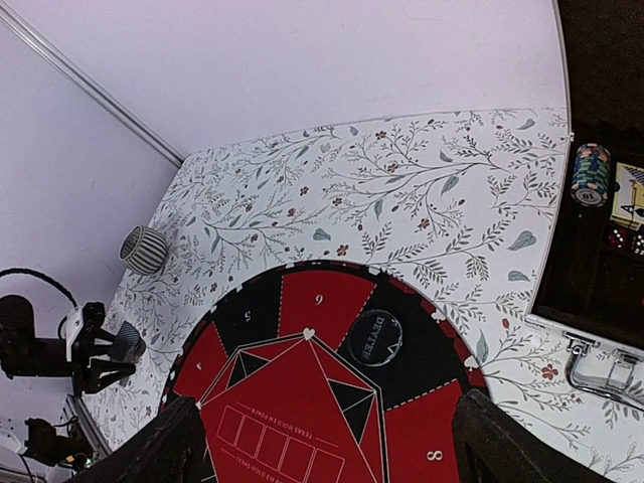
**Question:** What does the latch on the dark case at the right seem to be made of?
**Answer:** Shiny silver-coloured metal

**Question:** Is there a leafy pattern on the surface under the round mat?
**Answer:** Yes, leafy sprigs with little flowers

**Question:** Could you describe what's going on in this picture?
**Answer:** A round red and black game mat or board lies on a pale surface decorated with leafy sprigs and small flowers. A black mechanical arm or gripper reaches in from the left near a small ribbed object, with another ribbed object standing a little further back. At the right is part of an open dark case with metal edging and a few colourful items inside.

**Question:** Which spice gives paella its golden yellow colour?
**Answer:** Saffron

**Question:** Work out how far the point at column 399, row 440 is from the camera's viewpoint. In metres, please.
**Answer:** 0.278

